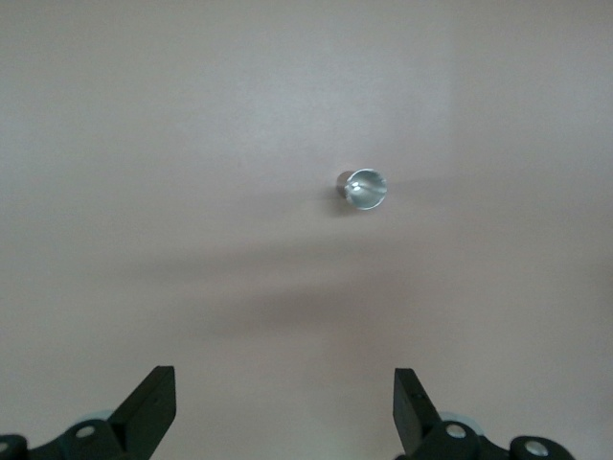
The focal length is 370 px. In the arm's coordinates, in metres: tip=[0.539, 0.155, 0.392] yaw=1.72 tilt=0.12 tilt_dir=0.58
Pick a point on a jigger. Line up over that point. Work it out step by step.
Jigger: pixel (362, 187)
Spot straight below the gripper: (289, 223)
Offset right in the image ≈ 0.090 m
Offset up in the image ≈ 0.059 m
Image right, in the arm's axes = (cos(yaw), sin(yaw)) = (cos(1.72), sin(1.72)) = (-0.149, 0.989)
Image up, in the arm's axes = (-sin(yaw), cos(yaw)) = (-0.989, -0.149)
Move = offset right * image right + offset up * image up = 0.090 * (-0.149, 0.989) + 0.059 * (-0.989, -0.149) = (-0.072, 0.080) m
New position = tip + move = (0.539, 0.155) + (-0.072, 0.080) = (0.467, 0.235) m
Length of the move = sqrt((-0.072)^2 + 0.080^2) = 0.108 m
Lined up to begin with (within 0.02 m)? 0.108 >= 0.02, so no
